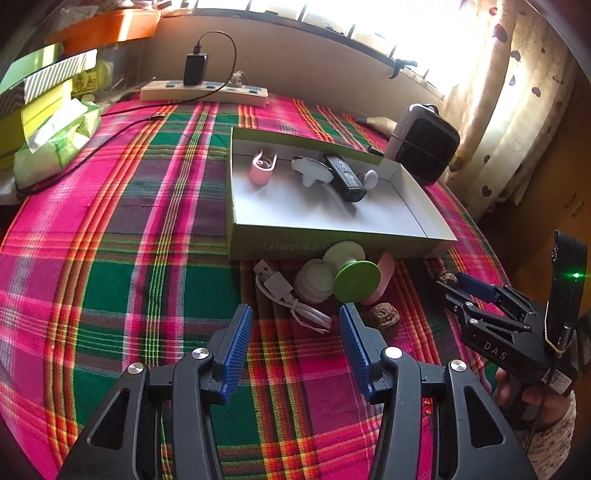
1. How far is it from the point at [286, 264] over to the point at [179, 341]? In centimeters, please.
about 9.1 cm
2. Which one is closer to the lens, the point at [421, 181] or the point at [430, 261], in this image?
the point at [430, 261]
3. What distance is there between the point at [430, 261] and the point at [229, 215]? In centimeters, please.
about 21.8 cm
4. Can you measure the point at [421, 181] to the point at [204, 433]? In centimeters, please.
about 42.7 cm
